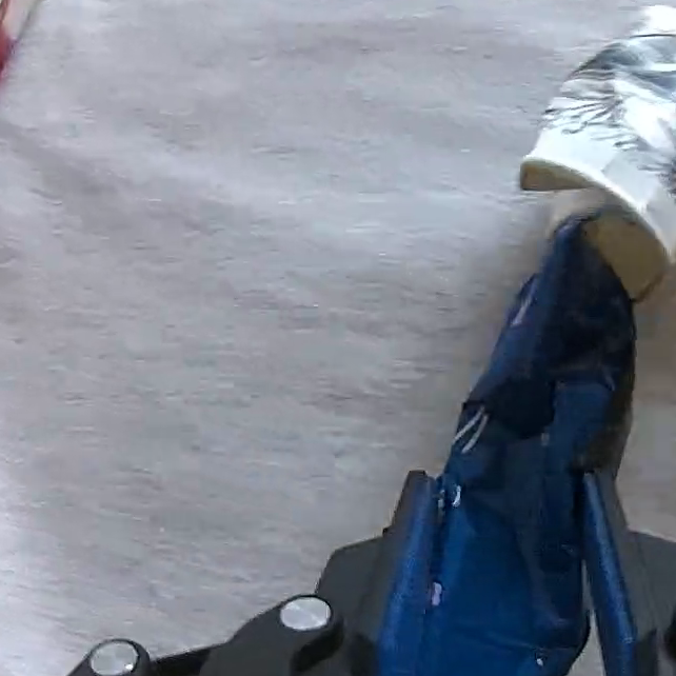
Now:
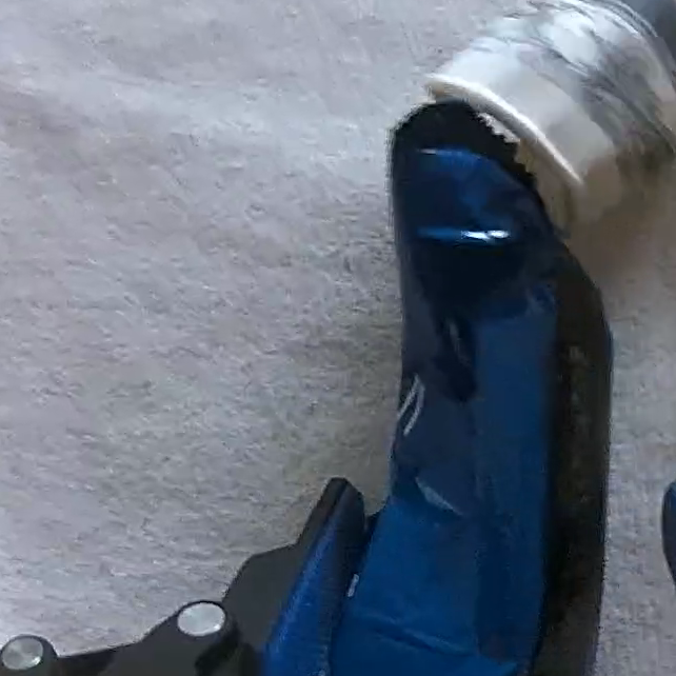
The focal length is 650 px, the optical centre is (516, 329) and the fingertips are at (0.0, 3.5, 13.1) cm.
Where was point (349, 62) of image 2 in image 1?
[370, 140]
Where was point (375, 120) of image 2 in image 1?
[395, 196]
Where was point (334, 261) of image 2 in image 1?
[360, 323]
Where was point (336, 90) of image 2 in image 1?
[359, 166]
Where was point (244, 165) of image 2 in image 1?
[277, 234]
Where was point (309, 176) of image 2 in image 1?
[336, 246]
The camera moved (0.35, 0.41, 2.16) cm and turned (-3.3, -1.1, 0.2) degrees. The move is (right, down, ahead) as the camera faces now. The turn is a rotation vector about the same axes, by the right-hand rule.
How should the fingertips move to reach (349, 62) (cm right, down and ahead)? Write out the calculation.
Same point in image 1: (370, 140)
Lens distortion: too large to triangulate
Depth by eye ≈ 15.0 cm
Right of the camera ≈ -4.2 cm
Down from the camera ≈ -6.7 cm
Offset = (right, down, depth) - fingertips = (-4.2, -6.7, 15.0) - (0.0, 3.5, 13.1) = (-4.2, -10.2, 1.9) cm
Between the fingers? no
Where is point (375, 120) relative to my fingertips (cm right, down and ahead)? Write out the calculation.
Same point in image 1: (395, 196)
Lens distortion: too large to triangulate
Depth by eye ≈ 14.7 cm
Right of the camera ≈ -3.4 cm
Down from the camera ≈ -5.0 cm
Offset = (right, down, depth) - fingertips = (-3.4, -5.0, 14.7) - (0.0, 3.5, 13.1) = (-3.4, -8.5, 1.6) cm
Between the fingers? no
